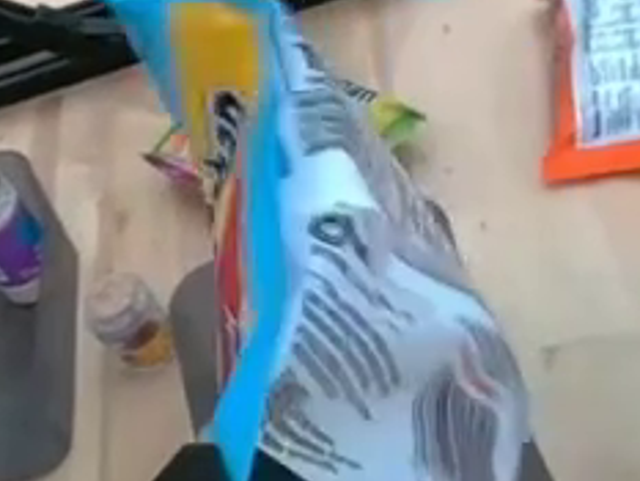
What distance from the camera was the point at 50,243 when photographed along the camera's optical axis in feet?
1.804

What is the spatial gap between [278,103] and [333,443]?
54 millimetres

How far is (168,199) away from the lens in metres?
0.595

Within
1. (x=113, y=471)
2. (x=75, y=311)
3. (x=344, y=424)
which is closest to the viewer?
(x=344, y=424)

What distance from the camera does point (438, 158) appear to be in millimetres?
562

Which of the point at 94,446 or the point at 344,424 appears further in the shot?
the point at 94,446

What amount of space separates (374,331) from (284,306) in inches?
0.71

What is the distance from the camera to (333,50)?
0.640 meters

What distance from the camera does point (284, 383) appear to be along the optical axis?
11.6 cm

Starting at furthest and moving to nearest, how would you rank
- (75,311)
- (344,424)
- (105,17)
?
(105,17) > (75,311) > (344,424)

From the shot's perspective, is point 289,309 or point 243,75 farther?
point 243,75

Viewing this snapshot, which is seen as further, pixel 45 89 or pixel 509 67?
pixel 45 89

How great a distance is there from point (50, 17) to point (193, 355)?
1.111 ft

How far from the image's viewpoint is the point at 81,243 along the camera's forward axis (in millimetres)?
590

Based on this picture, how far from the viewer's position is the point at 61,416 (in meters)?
0.508

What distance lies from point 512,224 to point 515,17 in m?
0.162

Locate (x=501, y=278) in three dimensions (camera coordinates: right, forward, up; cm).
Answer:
(9.3, 50.2, -2.2)

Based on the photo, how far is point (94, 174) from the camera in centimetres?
62.7

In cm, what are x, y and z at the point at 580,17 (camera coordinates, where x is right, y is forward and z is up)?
(14.1, 55.4, 12.3)

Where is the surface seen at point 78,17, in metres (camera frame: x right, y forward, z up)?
(-0.184, 0.671, 0.170)

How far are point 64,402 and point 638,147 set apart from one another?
0.347m

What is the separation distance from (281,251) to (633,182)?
42.9cm

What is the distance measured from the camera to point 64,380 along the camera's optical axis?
0.525 metres
